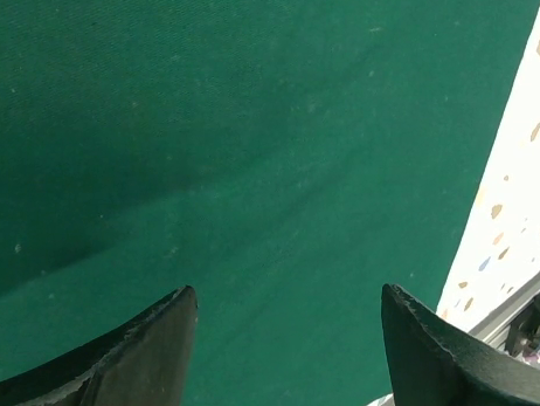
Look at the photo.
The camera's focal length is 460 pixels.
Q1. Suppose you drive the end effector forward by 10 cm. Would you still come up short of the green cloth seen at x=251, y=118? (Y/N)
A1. N

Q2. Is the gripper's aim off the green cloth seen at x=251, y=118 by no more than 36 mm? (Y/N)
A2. Y

